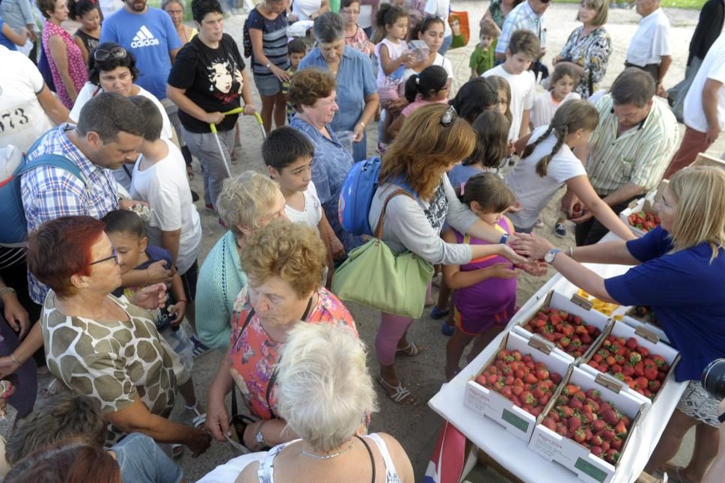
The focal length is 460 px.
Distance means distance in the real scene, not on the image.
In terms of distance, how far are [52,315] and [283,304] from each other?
3.11 feet

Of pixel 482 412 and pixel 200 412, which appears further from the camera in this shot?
pixel 200 412

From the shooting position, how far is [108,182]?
268 centimetres

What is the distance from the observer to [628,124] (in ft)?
11.5

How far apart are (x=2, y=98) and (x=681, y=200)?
158 inches

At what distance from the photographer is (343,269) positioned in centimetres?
271

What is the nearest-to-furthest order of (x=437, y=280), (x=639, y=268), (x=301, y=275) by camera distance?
1. (x=301, y=275)
2. (x=639, y=268)
3. (x=437, y=280)

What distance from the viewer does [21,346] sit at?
2.35 m

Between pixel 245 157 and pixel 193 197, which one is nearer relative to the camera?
pixel 193 197

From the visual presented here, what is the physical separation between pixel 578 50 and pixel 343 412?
5.21m

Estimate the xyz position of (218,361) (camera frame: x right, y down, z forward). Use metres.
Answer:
(-1.12, 0.93, 3.58)

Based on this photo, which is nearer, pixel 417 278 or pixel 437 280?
pixel 417 278

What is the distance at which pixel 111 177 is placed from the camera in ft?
8.90

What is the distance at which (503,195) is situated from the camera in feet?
8.90

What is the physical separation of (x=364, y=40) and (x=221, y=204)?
13.4 feet

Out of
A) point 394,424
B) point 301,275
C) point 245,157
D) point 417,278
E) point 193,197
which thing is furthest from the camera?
point 245,157

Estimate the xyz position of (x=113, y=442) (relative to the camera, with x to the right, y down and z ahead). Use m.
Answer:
(-1.22, 0.98, 2.26)

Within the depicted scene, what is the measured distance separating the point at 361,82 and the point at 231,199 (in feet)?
8.45

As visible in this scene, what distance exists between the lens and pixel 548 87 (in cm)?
506

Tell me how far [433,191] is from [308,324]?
1.22m

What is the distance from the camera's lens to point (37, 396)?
9.64 feet

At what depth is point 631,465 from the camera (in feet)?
6.58

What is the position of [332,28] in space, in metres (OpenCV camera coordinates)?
(-0.26, -1.86, 4.08)
